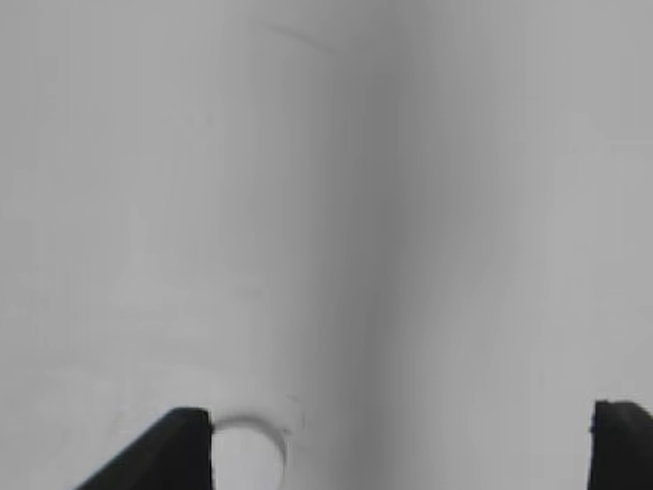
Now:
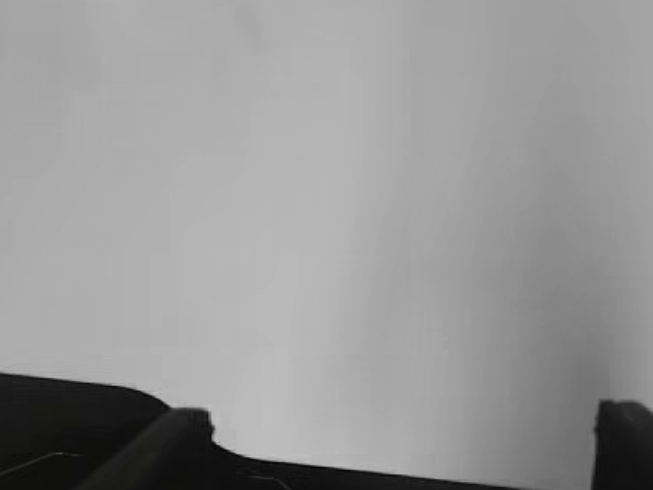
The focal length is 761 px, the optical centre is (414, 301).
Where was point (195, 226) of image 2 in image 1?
out of view
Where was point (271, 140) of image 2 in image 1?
out of view
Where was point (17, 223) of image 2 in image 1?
out of view
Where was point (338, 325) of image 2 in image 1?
out of view
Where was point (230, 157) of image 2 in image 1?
out of view
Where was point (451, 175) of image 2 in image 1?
out of view
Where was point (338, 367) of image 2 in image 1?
out of view
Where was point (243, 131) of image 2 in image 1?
out of view
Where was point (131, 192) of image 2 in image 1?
out of view
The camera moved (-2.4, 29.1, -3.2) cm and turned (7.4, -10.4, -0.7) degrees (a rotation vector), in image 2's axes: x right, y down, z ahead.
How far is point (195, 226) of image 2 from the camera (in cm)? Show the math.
In image 1: out of view, so can't triangulate
Estimated depth ≈ 34.1 cm
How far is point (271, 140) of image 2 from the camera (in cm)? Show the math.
In image 1: out of view, so can't triangulate
Estimated depth ≈ 34.5 cm
